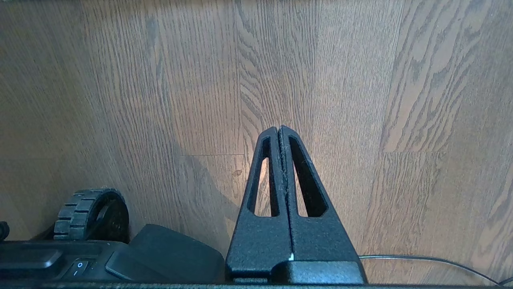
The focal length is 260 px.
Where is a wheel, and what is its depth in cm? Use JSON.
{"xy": [93, 214], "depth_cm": 43.9}
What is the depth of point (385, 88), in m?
0.42
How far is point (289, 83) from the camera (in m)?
0.43
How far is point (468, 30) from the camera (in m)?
0.39
